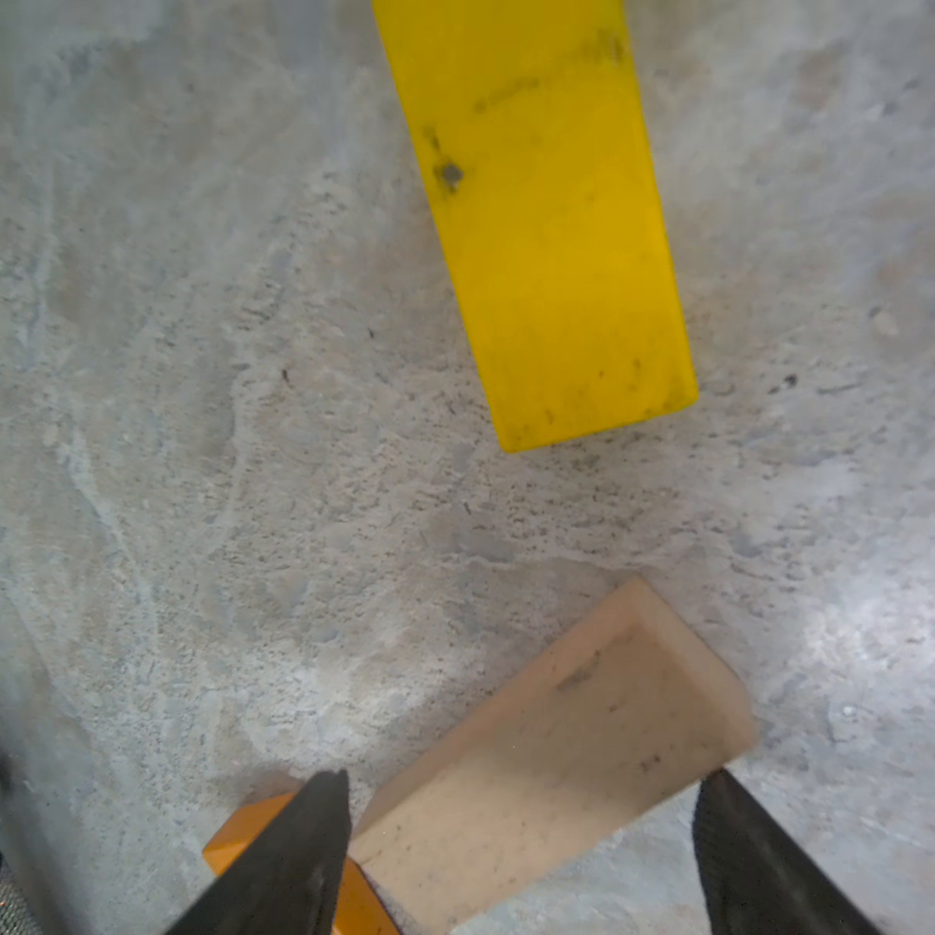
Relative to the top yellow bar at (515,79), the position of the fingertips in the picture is lower.
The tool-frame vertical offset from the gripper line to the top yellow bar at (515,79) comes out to 10.1 centimetres up.
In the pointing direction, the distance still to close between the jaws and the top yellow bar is 1.6 centimetres.
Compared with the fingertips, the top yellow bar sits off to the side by 0.1 centimetres left.
